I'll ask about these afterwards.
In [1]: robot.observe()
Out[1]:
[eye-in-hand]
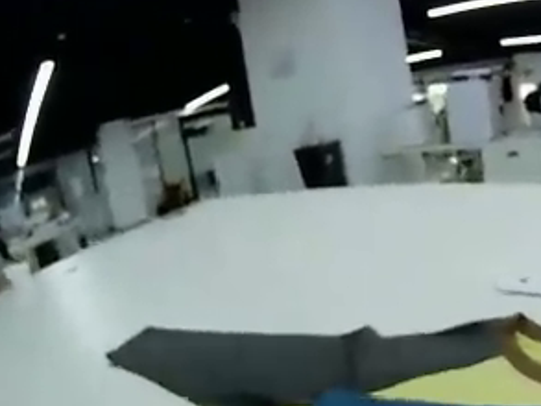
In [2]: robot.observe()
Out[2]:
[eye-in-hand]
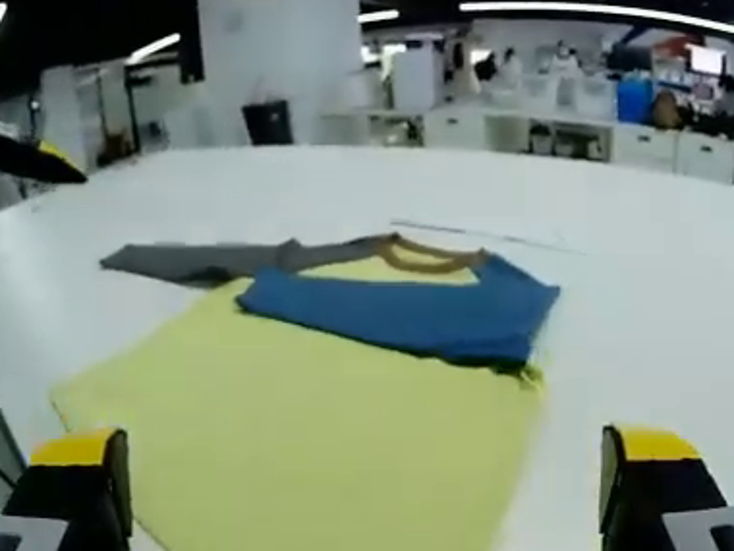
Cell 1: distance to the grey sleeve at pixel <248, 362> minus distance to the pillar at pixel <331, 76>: -2.5m
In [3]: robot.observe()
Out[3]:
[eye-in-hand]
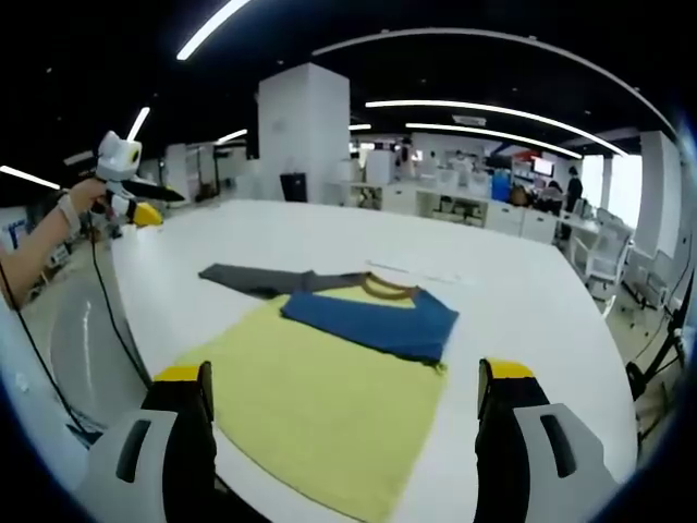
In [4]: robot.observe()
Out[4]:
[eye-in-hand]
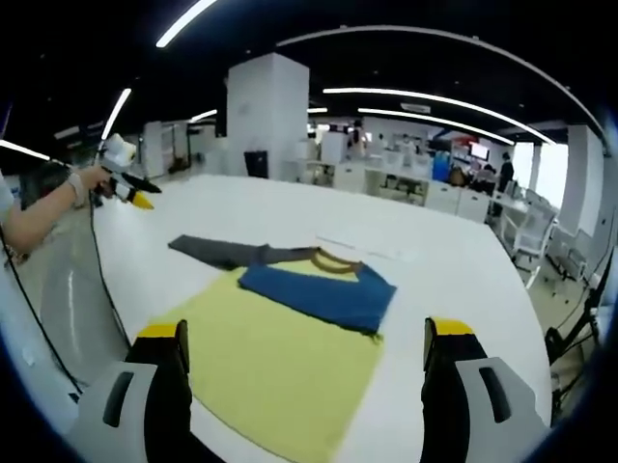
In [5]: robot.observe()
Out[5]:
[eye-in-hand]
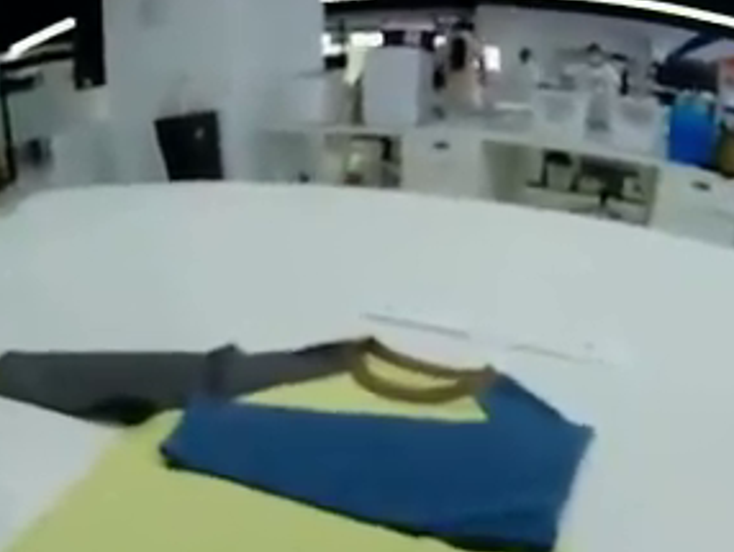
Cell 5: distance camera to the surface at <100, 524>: 0.3m
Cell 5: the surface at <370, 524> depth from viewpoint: 0.3m
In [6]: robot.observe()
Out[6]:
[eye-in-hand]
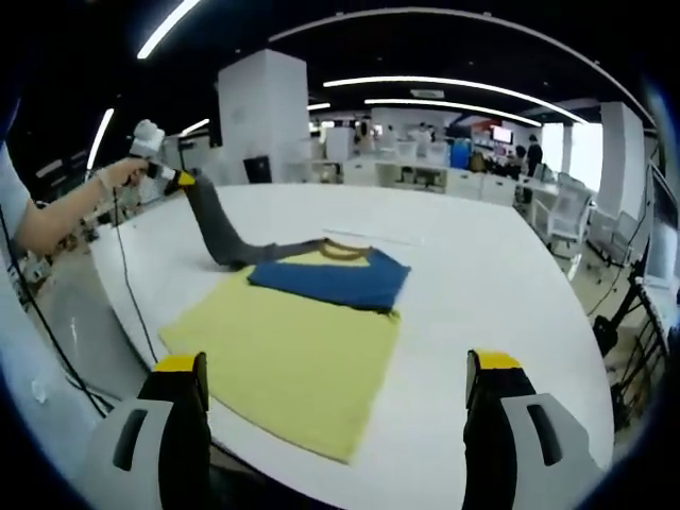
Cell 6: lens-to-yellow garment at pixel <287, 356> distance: 0.3m
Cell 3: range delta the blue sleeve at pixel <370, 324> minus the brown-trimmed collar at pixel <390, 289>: -0.1m
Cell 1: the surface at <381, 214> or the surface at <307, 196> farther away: the surface at <307, 196>
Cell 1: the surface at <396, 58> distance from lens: 3.2m
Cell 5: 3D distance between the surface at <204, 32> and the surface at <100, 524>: 3.0m
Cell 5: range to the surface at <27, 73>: 5.9m
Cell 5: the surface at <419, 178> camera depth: 2.6m
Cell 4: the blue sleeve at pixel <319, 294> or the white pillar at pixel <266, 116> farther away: the white pillar
